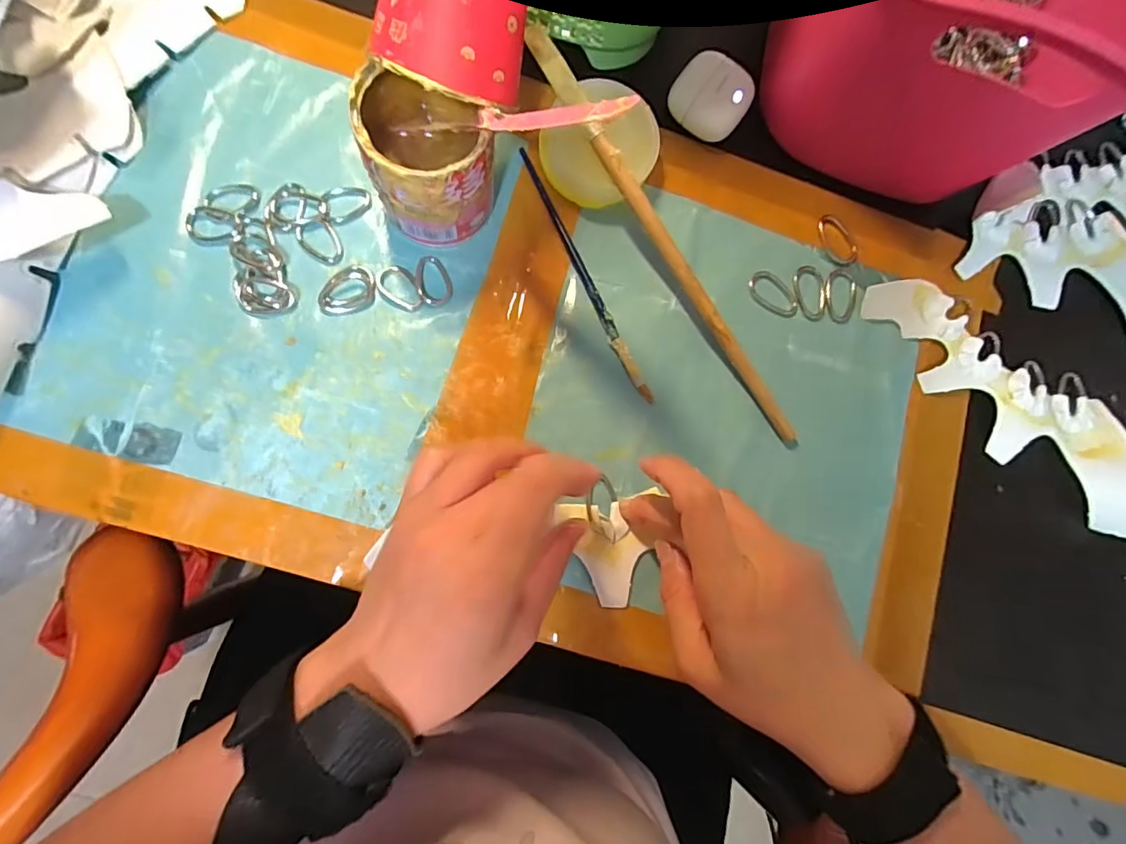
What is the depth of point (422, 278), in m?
0.292
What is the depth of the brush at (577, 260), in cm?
30.4
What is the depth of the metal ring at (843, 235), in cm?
33.3
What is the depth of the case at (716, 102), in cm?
31.7
